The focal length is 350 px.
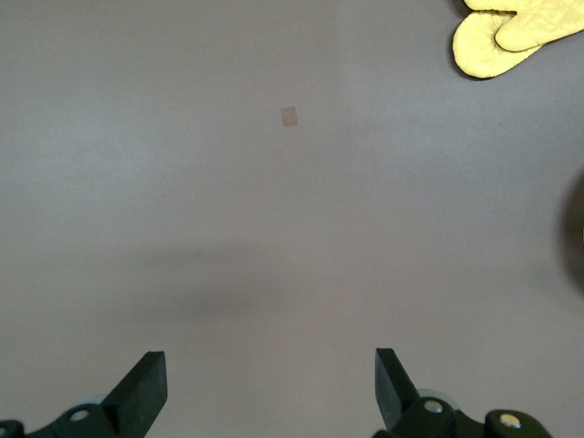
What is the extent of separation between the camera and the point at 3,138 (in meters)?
0.60

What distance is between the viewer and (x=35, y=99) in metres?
0.59

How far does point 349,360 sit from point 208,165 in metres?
0.41

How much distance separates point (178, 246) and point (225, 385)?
0.27 m

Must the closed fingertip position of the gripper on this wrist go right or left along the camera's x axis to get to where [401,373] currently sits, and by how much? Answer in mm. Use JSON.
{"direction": "right", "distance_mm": 48}

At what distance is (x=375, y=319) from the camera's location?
601mm

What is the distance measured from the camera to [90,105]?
0.59 metres

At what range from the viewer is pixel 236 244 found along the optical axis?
600mm

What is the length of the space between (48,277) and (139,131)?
1.032ft

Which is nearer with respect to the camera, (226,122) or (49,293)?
(226,122)

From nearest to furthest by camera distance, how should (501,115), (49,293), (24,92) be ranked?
1. (501,115)
2. (24,92)
3. (49,293)

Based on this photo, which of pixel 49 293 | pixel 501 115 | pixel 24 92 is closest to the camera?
pixel 501 115

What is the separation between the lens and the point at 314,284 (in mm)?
600

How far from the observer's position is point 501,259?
1.884 feet

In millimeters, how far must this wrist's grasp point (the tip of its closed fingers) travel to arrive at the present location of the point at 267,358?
493

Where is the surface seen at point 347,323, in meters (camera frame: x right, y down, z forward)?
(0.090, 0.172, 0.605)

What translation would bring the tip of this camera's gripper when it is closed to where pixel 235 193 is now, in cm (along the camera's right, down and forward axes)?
(-8.8, -11.0, 42.5)

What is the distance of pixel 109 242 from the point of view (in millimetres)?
616

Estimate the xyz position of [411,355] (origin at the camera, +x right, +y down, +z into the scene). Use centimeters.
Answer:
(20.1, 22.8, 60.5)

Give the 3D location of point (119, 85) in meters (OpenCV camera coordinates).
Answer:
(-0.289, -0.228, 0.580)

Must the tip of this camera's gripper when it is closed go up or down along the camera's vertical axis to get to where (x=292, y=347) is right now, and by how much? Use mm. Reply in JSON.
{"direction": "down", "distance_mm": 155}

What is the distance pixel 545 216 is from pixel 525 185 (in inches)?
2.38

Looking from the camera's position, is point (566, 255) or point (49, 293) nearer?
point (566, 255)

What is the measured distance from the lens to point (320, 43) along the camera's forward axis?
0.55 meters

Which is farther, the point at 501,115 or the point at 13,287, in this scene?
the point at 13,287

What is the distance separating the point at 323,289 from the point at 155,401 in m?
0.47

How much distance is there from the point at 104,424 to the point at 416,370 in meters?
0.60
